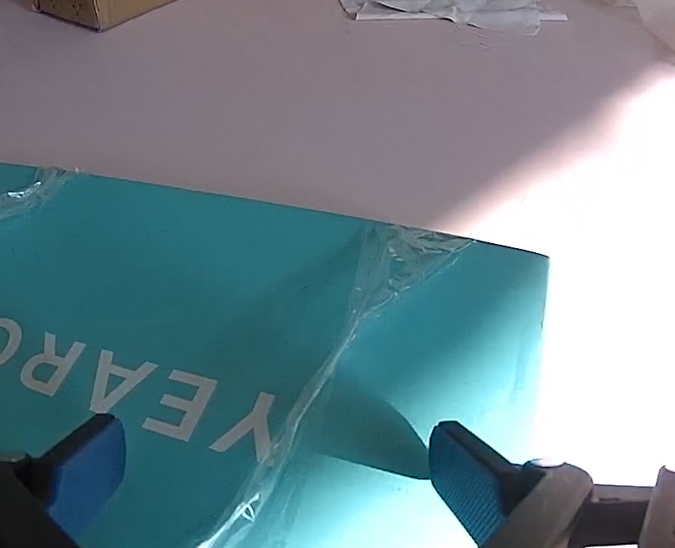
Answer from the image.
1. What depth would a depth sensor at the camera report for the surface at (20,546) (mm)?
Looks like 63 mm.
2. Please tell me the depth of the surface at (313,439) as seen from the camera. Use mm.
Estimated at 162 mm.
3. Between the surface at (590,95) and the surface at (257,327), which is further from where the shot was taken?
The surface at (590,95) is farther.
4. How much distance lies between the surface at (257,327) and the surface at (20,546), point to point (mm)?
roughly 128 mm
